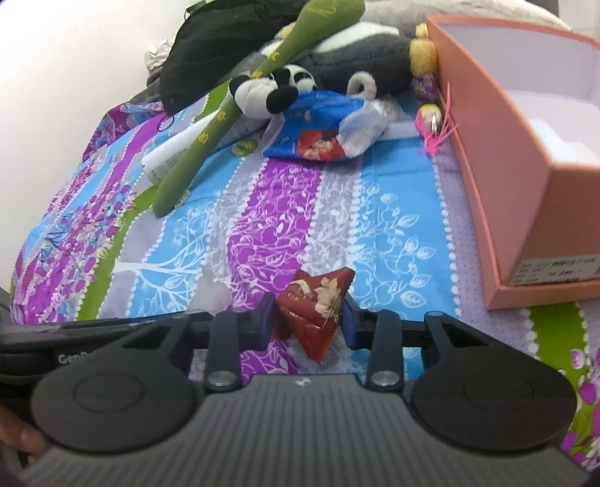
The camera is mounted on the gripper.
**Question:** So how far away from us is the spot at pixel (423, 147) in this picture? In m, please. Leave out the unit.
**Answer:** 0.268

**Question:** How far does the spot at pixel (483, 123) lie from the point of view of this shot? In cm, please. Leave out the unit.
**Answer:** 14.3

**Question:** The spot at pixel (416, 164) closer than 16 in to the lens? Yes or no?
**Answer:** Yes.

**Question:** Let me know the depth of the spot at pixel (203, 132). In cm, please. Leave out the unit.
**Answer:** 33.4

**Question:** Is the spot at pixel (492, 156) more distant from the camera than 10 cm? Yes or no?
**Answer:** Yes.

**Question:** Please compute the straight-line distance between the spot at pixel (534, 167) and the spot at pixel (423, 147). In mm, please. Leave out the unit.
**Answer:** 200

